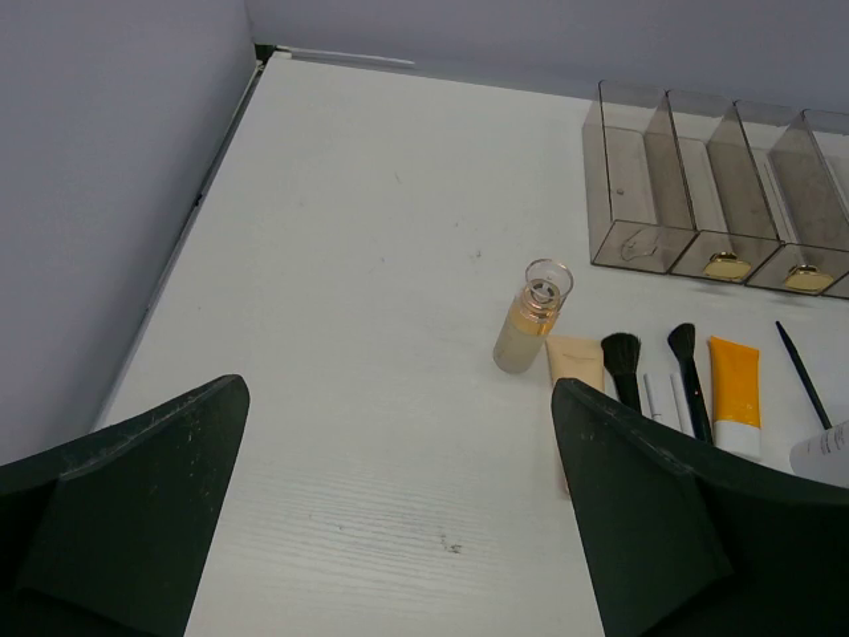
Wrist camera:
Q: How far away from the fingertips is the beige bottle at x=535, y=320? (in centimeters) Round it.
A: It measures 25 centimetres.
